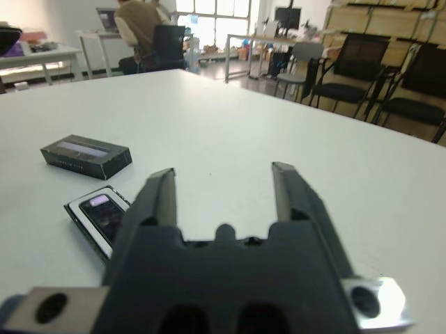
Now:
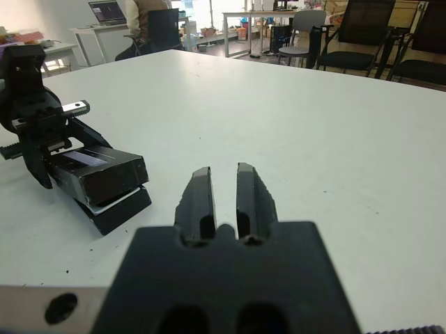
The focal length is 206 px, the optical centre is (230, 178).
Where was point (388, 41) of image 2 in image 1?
[380, 78]
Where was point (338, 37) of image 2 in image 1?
[333, 69]
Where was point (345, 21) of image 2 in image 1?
[342, 55]
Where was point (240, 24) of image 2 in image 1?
[241, 45]
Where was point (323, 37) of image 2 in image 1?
[320, 68]
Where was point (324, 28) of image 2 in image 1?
[321, 61]
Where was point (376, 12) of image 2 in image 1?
[370, 51]
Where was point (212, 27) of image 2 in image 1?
[214, 45]
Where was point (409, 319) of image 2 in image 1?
out of view
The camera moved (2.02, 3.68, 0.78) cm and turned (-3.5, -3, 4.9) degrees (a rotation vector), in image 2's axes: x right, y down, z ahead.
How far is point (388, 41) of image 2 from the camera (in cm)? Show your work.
Same point in image 1: (380, 78)
Lens distortion: small
With the camera's turn undone = (380, 78) rotated by (3.5, 3, -4.9) degrees = (392, 43)
Shift in x = 392 - 388 = 4 px, too small to triangulate
Estimated depth ≈ 167.5 cm
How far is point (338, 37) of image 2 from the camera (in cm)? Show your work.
Same point in image 1: (333, 69)
Lens distortion: small
With the camera's turn undone = (333, 69) rotated by (3.5, 3, -4.9) degrees = (340, 39)
Shift in x = 340 - 338 = 2 px, too small to triangulate
Estimated depth ≈ 203.8 cm
